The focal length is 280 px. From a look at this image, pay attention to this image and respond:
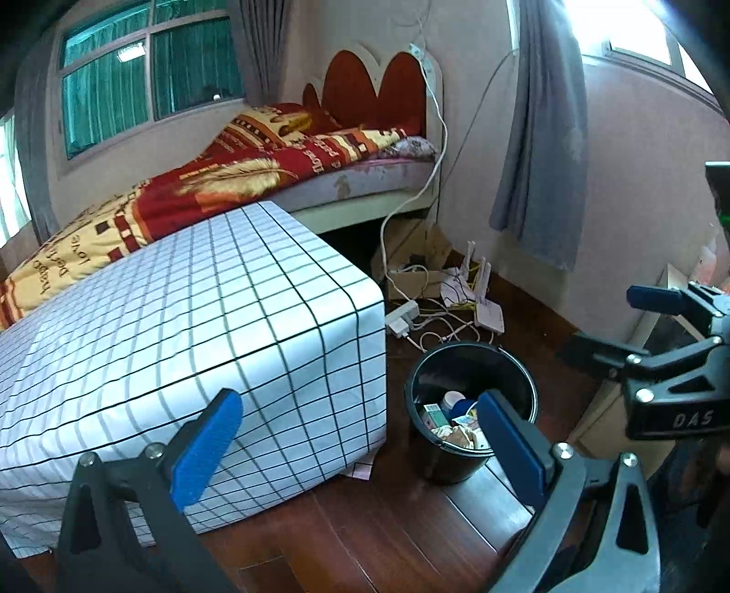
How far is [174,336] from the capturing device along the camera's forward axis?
0.910ft

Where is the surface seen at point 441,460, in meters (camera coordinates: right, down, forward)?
(0.144, 0.249, 0.402)

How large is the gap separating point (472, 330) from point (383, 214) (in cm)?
52.7

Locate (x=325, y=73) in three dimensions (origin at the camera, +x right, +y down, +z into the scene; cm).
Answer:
(-19.7, -152.0, 129.1)

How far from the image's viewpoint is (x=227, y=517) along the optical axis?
0.384 m

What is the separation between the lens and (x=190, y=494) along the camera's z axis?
0.067 metres

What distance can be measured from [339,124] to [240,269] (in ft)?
4.691

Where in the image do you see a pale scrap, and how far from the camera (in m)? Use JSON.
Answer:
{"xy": [357, 470], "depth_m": 0.544}

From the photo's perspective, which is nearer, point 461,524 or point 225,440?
point 225,440

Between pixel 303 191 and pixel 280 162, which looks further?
pixel 303 191

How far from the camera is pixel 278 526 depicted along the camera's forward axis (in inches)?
17.33

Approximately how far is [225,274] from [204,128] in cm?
194.9

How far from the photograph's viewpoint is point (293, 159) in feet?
2.362

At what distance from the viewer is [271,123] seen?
4.093ft

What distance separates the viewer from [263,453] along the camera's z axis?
0.346m

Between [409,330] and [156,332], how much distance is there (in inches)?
27.47

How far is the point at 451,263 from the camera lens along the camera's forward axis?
117.3cm

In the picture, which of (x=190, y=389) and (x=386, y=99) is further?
(x=386, y=99)
